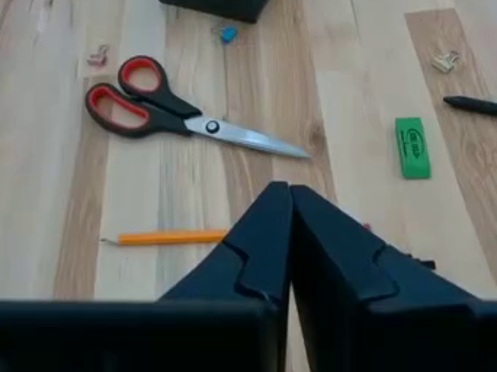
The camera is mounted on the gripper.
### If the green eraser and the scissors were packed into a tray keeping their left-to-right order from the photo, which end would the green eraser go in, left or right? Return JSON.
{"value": "right"}

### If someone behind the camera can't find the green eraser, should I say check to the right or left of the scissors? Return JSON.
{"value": "right"}

